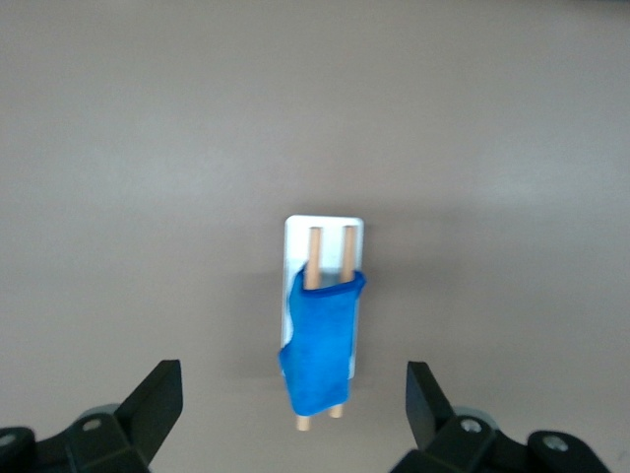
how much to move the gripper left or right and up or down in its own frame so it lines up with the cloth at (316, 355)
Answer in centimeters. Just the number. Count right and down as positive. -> [0.8, 9.1]
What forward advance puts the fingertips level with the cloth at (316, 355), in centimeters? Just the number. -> 26.2
